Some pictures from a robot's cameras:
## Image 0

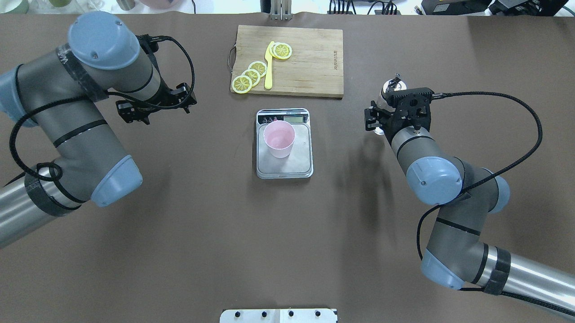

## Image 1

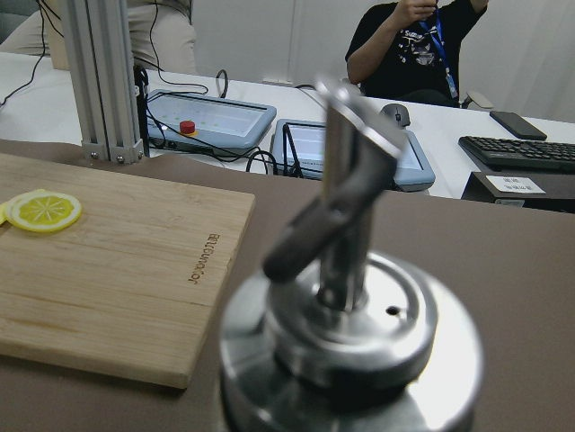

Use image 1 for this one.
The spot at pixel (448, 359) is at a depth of 18.8 cm.
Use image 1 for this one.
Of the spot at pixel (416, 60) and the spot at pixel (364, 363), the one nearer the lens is the spot at pixel (364, 363).
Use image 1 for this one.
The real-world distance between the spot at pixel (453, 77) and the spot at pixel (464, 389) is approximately 169.6 cm.
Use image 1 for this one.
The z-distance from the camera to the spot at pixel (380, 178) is 14.7 cm.
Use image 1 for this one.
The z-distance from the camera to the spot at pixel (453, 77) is 164.7 cm.
